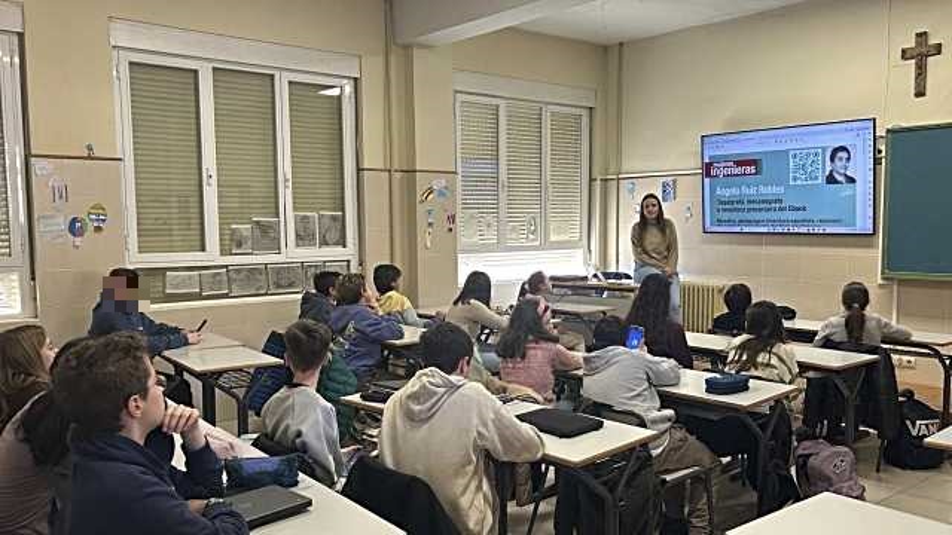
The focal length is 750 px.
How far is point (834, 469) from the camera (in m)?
3.436
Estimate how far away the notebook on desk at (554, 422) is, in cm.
270.5
